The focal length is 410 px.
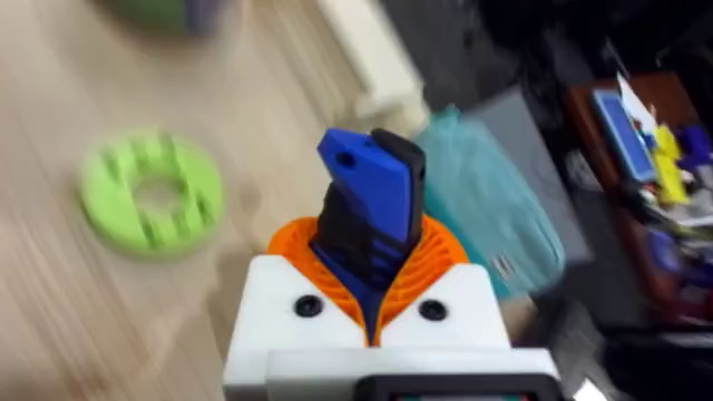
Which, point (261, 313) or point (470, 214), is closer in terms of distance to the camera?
point (261, 313)

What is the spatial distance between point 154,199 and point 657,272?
4.435 ft

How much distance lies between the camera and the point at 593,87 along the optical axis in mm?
1290

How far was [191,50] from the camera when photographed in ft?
1.149

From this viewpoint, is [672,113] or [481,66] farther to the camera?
[481,66]

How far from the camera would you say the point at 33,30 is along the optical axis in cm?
28.1

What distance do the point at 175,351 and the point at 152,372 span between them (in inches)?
0.68

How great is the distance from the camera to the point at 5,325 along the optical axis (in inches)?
8.60

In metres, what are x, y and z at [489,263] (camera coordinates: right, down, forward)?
(0.143, 0.077, 0.456)

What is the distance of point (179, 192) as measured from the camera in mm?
297

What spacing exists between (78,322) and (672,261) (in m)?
1.474

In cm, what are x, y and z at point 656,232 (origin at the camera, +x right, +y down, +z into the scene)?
(88.0, 11.2, 121.1)

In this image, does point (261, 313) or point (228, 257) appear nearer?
point (261, 313)

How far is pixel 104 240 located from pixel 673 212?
1.505 m

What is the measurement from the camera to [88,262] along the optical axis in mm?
251

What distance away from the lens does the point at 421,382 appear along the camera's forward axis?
3.94 inches

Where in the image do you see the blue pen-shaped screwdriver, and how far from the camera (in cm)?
(373, 206), 16.3 cm

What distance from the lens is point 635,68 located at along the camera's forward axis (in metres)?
2.268
